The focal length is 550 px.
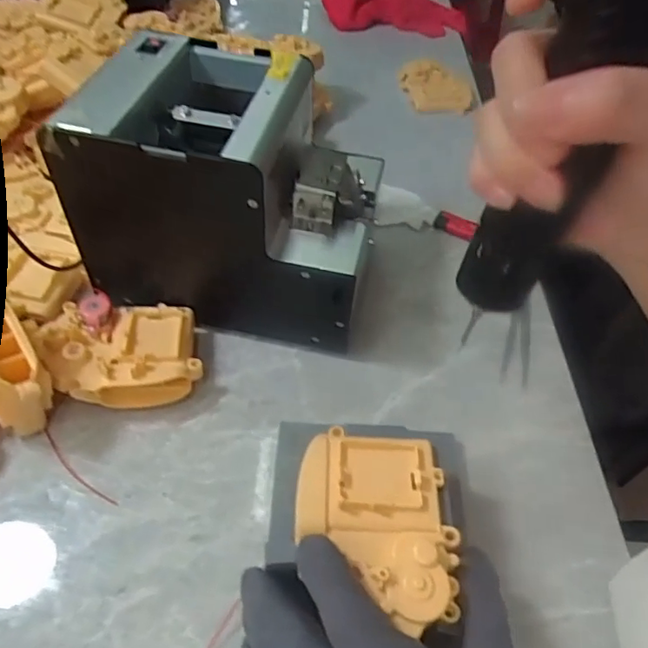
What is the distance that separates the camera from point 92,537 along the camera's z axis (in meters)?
0.303

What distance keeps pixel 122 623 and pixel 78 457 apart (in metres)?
0.100

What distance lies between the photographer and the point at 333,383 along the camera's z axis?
1.233 feet

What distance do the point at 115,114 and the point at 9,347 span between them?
0.142 metres

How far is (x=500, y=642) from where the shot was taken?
0.767ft

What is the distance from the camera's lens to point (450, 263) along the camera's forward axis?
1.487ft

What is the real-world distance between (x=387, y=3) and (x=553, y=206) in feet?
2.125

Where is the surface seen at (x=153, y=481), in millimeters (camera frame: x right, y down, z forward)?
(-100, 92, 325)

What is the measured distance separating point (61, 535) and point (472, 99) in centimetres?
56.8

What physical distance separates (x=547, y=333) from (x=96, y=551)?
0.330 metres

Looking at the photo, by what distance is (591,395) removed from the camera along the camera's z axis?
834 millimetres

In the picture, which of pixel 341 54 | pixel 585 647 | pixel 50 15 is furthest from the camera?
pixel 341 54

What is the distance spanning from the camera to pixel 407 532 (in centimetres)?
25.6

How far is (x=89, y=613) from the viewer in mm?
280

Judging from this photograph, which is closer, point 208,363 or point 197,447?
point 197,447

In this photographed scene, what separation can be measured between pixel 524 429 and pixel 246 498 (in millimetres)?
182

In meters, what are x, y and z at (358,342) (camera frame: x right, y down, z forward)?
(0.025, 0.013, 0.399)

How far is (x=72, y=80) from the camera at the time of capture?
1.493 feet

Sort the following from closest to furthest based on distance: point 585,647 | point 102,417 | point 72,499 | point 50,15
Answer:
point 585,647 → point 72,499 → point 102,417 → point 50,15

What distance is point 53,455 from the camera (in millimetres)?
330

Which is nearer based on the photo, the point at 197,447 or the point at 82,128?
the point at 82,128

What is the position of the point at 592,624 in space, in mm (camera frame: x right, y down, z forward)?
(140, 157, 289)

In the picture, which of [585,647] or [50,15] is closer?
[585,647]
